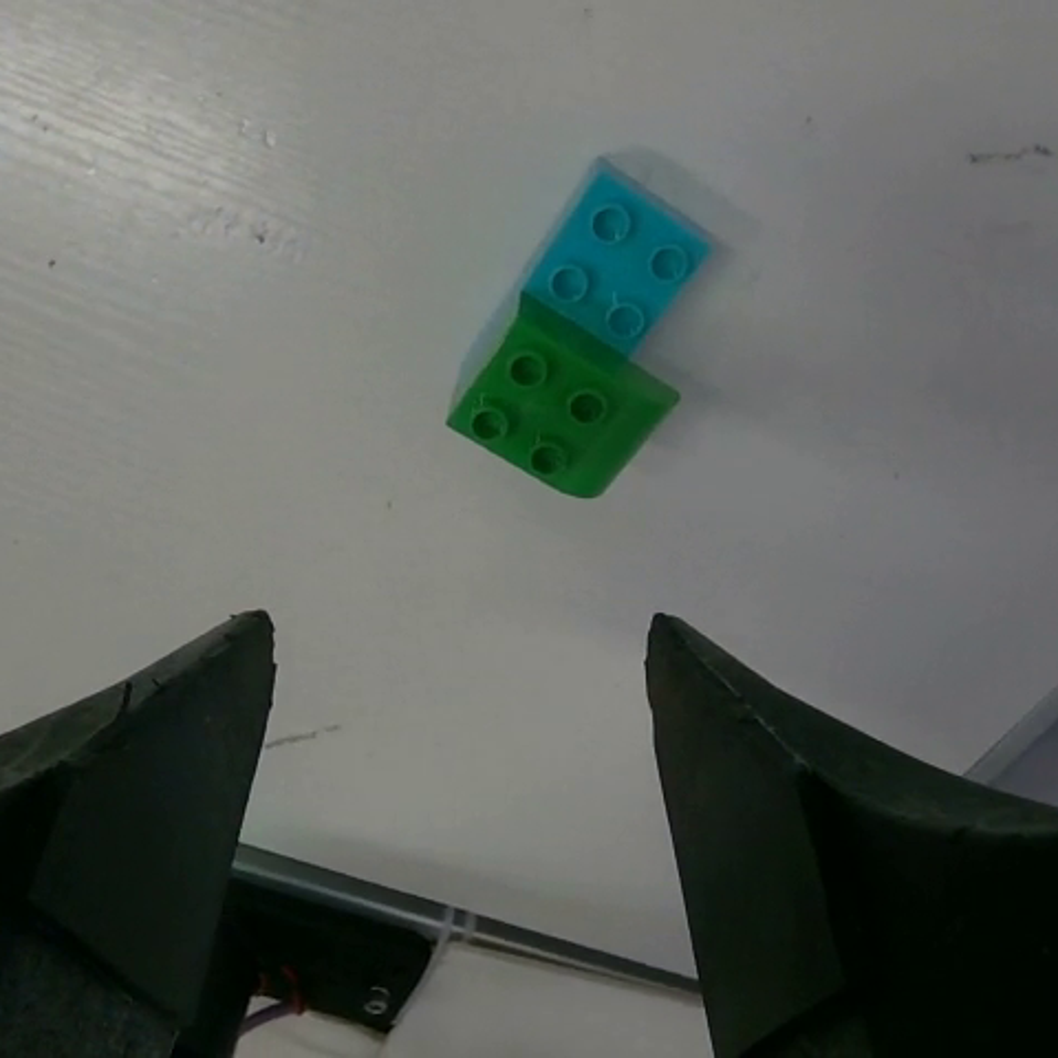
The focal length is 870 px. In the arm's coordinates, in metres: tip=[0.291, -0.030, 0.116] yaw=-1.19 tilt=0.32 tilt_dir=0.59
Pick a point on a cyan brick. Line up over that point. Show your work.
Cyan brick: at (624, 247)
Going straight down, the gripper lands at: (486, 455)
Gap right in the image ≈ 0.030 m
Gap up in the image ≈ 0.044 m
Image right, in the arm's axes = (cos(yaw), sin(yaw)) = (cos(-1.19), sin(-1.19)) = (0.372, -0.928)
Image up, in the arm's axes = (-sin(yaw), cos(yaw)) = (0.928, 0.372)
Move = gap right * image right + gap up * image up = 0.030 * (0.372, -0.928) + 0.044 * (0.928, 0.372) = (0.052, -0.011) m
Goal = tip + move = (0.291, -0.030) + (0.052, -0.011) = (0.343, -0.041) m
Distance to move = sqrt(0.052^2 + (-0.011)^2) = 0.053 m
Lined up before moving (within 0.02 m)? 0.053 >= 0.02, so no
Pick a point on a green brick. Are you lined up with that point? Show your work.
Green brick: at (563, 413)
Going straight down, the gripper lands at: (486, 455)
Gap right in the image ≈ 0.018 m
Gap up in the image ≈ 0.010 m
Image right, in the arm's axes = (cos(yaw), sin(yaw)) = (cos(-1.19), sin(-1.19)) = (0.372, -0.928)
Image up, in the arm's axes = (-sin(yaw), cos(yaw)) = (0.928, 0.372)
Move = gap right * image right + gap up * image up = 0.018 * (0.372, -0.928) + 0.010 * (0.928, 0.372) = (0.016, -0.013) m
Goal = tip + move = (0.291, -0.030) + (0.016, -0.013) = (0.307, -0.043) m
Distance to move = sqrt(0.016^2 + (-0.013)^2) = 0.021 m
Lined up (within 0.02 m)? 0.021 >= 0.02, so no
